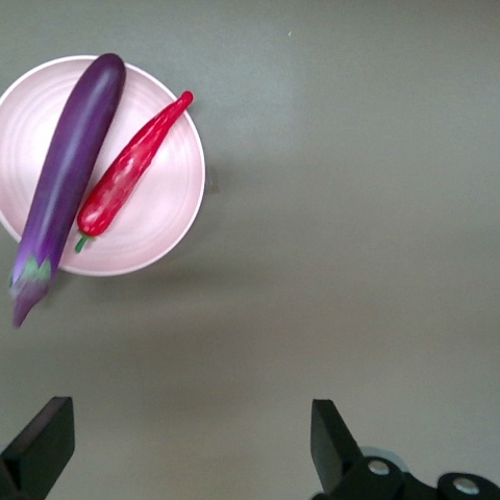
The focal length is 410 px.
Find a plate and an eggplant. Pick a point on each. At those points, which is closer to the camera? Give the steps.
Plate: at (165, 213), depth ≈ 40.9 cm
Eggplant: at (71, 167), depth ≈ 34.3 cm
Depths: 34.3 < 40.9
Closer: eggplant
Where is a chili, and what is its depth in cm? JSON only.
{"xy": [128, 172], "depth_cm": 37.6}
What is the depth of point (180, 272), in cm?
43.6
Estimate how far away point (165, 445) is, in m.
0.497
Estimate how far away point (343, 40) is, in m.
0.388
